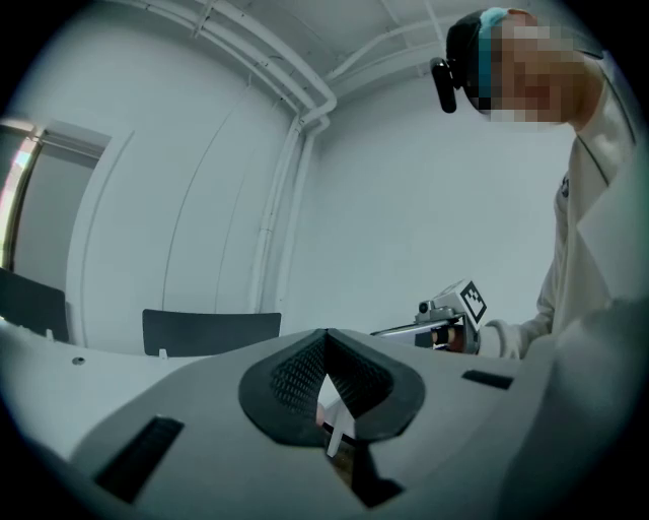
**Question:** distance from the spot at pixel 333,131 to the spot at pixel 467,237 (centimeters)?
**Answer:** 192.9 centimeters

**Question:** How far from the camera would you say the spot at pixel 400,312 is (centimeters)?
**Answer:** 87.0 centimeters

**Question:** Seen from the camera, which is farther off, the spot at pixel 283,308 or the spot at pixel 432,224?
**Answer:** The spot at pixel 283,308

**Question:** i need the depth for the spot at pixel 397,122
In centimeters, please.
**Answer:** 123.3 centimeters

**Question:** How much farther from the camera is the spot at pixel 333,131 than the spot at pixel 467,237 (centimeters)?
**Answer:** 89.7 centimeters

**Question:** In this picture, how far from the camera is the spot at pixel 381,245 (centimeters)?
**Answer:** 103.9 centimeters

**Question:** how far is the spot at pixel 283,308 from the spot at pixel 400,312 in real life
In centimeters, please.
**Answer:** 81.5 centimeters

